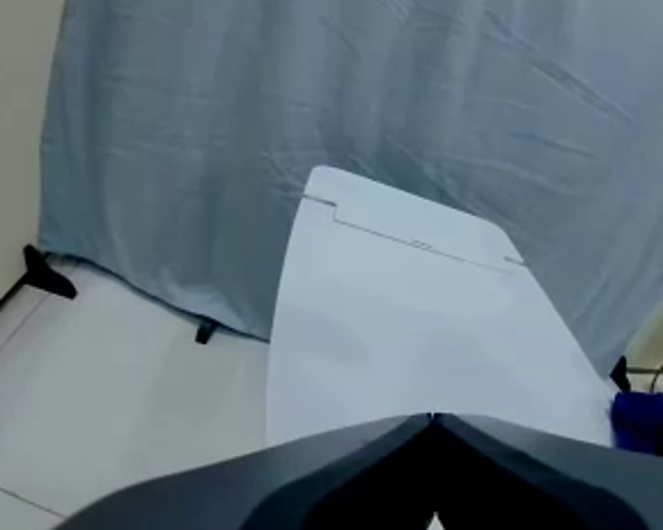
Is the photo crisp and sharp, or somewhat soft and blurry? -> Somewhat soft and blurry
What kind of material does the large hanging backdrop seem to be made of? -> Fabric
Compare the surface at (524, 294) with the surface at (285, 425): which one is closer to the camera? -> The surface at (285, 425).
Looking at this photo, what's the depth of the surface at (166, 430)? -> 720 mm.
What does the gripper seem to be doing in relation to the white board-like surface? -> It seems to be positioned over or near the white surface, though the exact task isn't clear.
